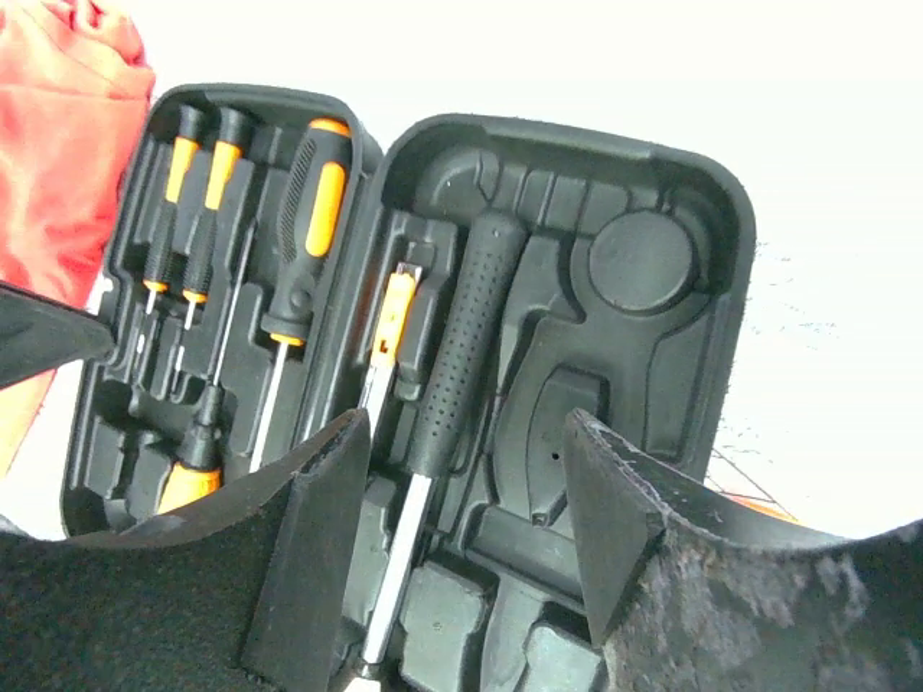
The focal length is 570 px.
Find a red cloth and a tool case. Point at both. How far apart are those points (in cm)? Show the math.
Red cloth: at (75, 75), depth ≈ 30.7 cm
Tool case: at (620, 325), depth ≈ 20.8 cm
Gap across the image ≈ 30.7 cm
Depth gap = 30.7 - 20.8 = 9.9 cm
Straight-line distance = √(gap across the image² + depth gap²) = √(30.7² + 9.9²) = 32.3 cm
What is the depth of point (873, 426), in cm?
18.4
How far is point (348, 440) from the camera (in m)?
0.125
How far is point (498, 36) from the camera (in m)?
0.244
